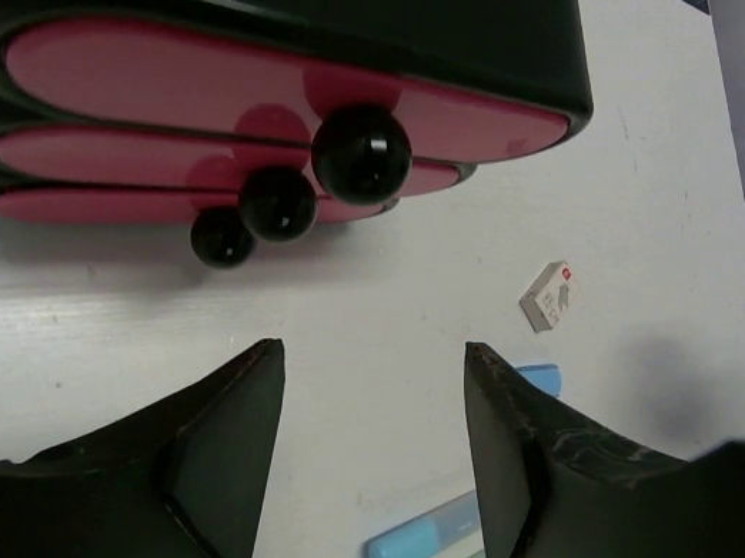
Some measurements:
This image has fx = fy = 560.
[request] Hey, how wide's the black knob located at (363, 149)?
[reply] 2.9 centimetres.
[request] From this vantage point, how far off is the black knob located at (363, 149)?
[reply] 16.1 centimetres.
